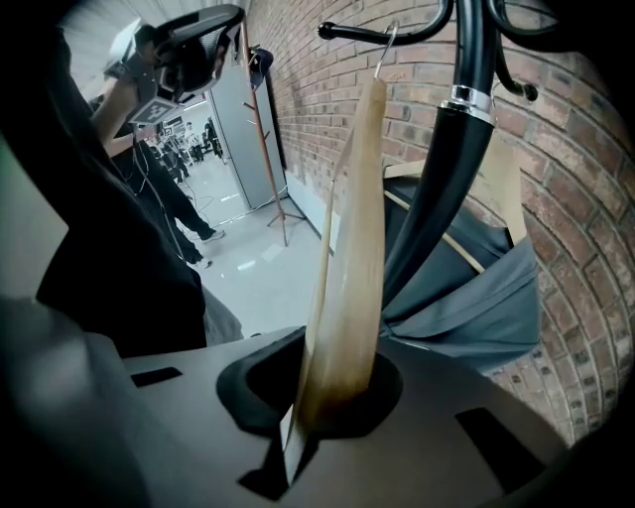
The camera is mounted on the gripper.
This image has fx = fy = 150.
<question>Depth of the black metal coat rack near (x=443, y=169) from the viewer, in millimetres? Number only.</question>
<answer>99</answer>
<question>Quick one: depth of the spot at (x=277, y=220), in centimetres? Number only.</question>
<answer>159.8</answer>
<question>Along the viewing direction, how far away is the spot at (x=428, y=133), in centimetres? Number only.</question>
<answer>28.4</answer>
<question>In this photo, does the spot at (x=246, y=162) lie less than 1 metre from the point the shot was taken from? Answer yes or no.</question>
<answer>No</answer>
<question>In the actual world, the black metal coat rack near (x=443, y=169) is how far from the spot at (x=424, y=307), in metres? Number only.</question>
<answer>0.269</answer>
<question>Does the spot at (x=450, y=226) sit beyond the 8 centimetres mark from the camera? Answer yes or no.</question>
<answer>Yes</answer>
